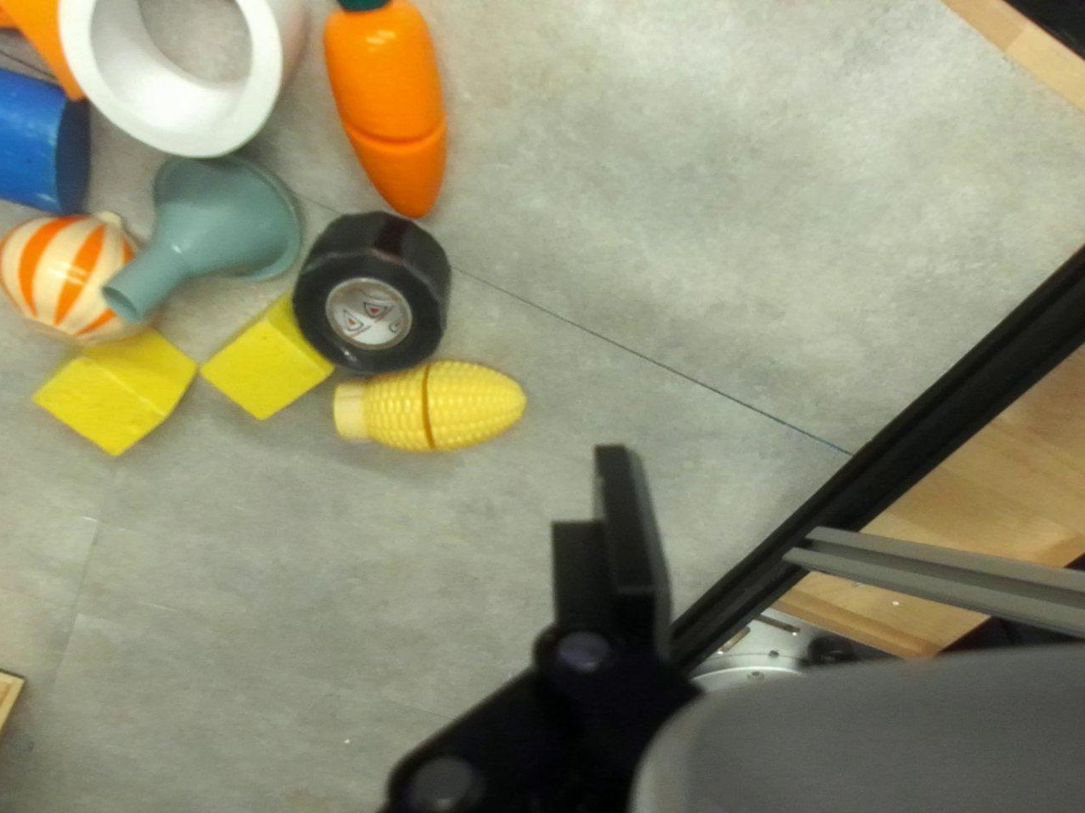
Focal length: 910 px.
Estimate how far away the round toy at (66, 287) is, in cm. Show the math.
True span ≈ 4.1 cm
Edge pixels: (61, 217), (70, 338)
Span in pixels = sqrt((70 - 61)^2 + (338 - 217)^2) = 121 px
Depth = focal length * true span / span in pixels = 910 * 4.1 / 121 = 30.8 cm
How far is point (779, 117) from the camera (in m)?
0.31
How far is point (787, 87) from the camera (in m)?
0.30
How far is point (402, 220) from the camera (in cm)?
33.7
